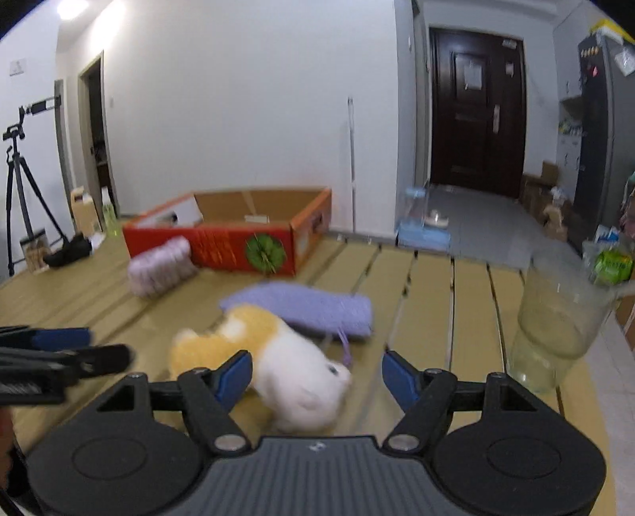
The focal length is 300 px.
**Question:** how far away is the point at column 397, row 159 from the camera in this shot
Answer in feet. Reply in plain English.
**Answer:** The point at column 397, row 159 sits about 4.5 feet away.

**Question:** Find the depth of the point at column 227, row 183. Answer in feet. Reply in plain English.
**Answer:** Estimated at 6.1 feet.

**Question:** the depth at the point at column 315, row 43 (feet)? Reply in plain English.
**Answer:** About 3.9 feet from the camera.

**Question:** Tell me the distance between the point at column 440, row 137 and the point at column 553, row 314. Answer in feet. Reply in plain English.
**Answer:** I get 11.9 feet.

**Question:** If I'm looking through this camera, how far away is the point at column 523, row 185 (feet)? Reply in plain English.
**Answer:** Somewhere near 9.0 feet.

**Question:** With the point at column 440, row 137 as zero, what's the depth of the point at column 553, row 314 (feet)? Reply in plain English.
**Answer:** Something like -9.4 feet.

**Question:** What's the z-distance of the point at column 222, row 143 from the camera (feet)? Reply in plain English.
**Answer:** Roughly 5.7 feet.

